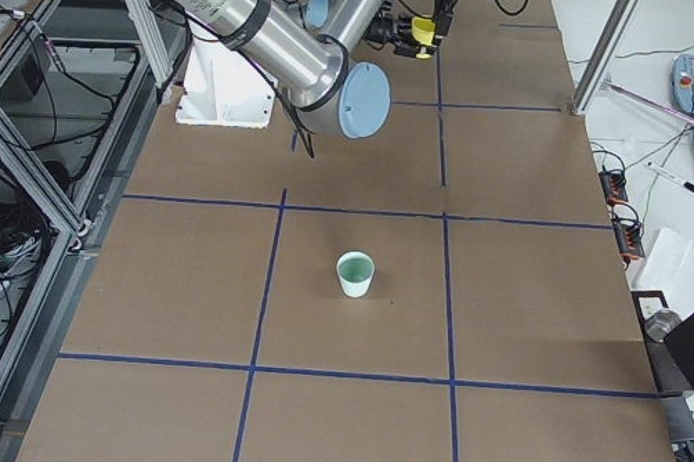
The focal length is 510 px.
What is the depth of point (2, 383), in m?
1.738
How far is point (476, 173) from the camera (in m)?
1.317
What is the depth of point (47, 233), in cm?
205.6
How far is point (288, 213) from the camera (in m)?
1.240
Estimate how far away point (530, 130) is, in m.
1.404
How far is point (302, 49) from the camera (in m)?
0.747
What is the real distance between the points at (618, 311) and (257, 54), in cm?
90.2
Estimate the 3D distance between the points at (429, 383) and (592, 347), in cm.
35.0
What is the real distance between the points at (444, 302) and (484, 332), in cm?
10.4
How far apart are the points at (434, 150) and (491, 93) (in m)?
0.300
